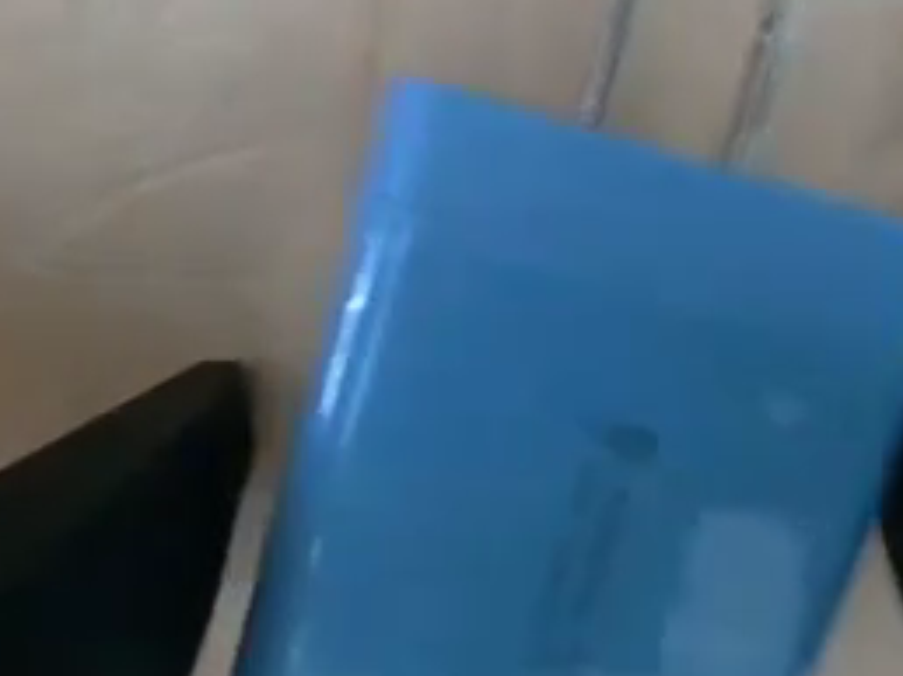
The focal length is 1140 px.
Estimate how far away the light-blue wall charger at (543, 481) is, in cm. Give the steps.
True span ≈ 4.3 cm
Edge pixels: (309, 416), (848, 567)
Span in the image = √((848 - 309)² + (567 - 416)²) = 560 px
Distance from the camera = focal length × true span / span in the image = 1140 × 4.3 / 560 = 8.8 cm
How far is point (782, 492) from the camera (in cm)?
8.5
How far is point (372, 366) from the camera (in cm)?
8.3
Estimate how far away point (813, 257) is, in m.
0.083
